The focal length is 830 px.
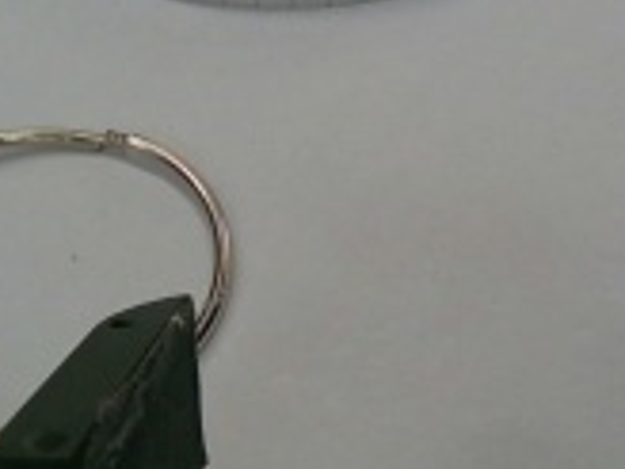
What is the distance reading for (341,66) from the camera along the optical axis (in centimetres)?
22.2

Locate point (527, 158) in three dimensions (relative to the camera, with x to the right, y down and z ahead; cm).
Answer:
(5.1, -1.8, 19.4)

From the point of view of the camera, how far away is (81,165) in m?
0.207

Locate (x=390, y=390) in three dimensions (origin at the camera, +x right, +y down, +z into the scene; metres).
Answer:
(0.015, 0.031, 0.159)

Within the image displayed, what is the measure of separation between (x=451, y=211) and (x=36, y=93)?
0.115 m

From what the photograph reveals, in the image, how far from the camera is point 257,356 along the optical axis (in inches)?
6.59

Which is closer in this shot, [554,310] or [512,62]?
[554,310]

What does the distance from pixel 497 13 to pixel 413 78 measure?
3.5 centimetres

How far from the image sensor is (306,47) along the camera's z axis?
228 millimetres

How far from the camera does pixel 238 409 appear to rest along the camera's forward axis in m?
0.160

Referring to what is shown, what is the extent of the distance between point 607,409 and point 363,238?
64 mm

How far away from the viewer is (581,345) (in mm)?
161

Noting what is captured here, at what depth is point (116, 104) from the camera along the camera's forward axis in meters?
0.221

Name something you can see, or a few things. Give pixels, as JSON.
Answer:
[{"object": "steel key ring", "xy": [24, 139]}]

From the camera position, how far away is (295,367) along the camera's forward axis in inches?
6.48

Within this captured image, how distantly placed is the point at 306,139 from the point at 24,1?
0.343 feet
